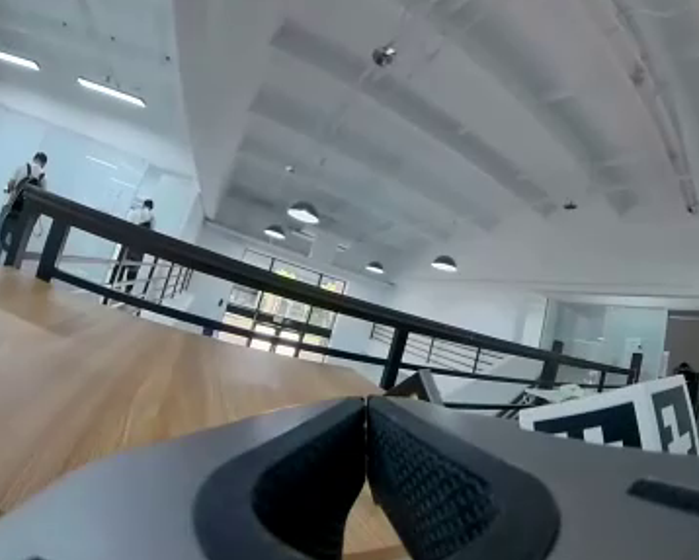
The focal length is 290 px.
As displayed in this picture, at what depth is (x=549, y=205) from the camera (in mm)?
5107

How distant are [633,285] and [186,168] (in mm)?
8685

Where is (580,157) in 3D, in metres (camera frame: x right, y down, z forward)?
(3.242, -1.689, 3.245)

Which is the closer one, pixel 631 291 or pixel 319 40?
pixel 319 40

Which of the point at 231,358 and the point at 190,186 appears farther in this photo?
the point at 190,186

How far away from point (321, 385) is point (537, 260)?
6.126 metres

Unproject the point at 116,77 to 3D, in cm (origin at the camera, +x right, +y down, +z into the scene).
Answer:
(-415.5, -343.6, 374.8)

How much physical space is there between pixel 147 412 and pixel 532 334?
727.4 cm

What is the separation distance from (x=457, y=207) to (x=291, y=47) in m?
4.325

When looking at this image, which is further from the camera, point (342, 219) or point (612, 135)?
point (342, 219)

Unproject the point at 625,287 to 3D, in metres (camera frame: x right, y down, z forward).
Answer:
(4.941, 0.236, 4.093)

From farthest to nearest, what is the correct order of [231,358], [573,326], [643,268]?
1. [573,326]
2. [643,268]
3. [231,358]

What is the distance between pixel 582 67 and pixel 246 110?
4.621m

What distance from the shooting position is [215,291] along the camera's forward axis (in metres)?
7.195

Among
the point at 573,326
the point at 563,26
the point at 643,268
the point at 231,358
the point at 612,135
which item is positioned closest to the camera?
the point at 231,358

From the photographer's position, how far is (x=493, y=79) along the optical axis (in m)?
2.513

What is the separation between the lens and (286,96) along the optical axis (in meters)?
4.097

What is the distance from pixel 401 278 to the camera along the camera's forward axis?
24.991ft

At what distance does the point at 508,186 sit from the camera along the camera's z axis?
4554 millimetres

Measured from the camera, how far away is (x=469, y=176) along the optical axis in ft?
16.174

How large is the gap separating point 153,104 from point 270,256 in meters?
4.265

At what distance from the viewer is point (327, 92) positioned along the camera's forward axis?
3.795 metres

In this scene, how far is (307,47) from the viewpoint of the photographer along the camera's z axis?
9.965 feet
